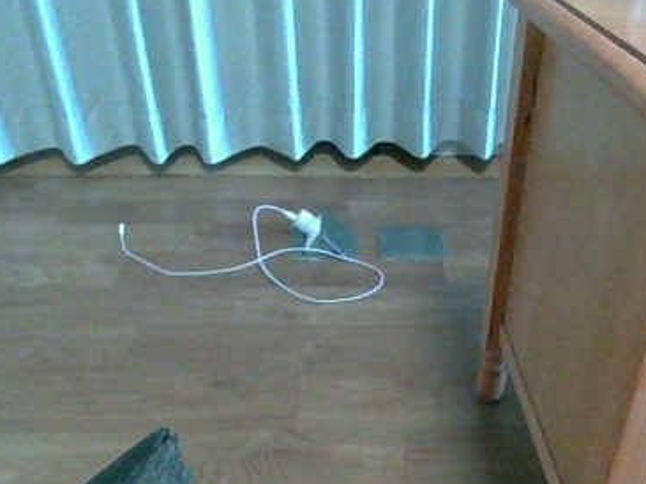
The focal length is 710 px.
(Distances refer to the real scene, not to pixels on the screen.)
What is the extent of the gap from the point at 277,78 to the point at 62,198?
49.4 cm

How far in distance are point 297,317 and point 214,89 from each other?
622mm

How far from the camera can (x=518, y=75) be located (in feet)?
2.233

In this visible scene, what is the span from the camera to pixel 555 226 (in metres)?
0.599

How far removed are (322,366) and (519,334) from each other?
1.071 ft

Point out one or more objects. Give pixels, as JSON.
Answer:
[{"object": "white cord", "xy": [260, 262]}]

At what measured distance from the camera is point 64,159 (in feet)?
5.404

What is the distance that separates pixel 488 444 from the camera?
83.1 centimetres

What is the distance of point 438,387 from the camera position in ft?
3.043

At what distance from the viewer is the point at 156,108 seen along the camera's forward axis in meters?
1.523

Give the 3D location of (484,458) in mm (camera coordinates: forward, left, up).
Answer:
(810, -193, -259)

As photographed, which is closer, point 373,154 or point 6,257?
point 6,257

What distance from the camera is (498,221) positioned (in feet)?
2.534

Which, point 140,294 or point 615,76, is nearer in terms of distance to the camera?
point 615,76

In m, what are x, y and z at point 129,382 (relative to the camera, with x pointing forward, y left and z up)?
(0.964, 0.258, -0.190)

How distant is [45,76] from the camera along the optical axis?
150.2cm

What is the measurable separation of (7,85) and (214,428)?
0.992 m

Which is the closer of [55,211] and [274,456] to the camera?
[274,456]
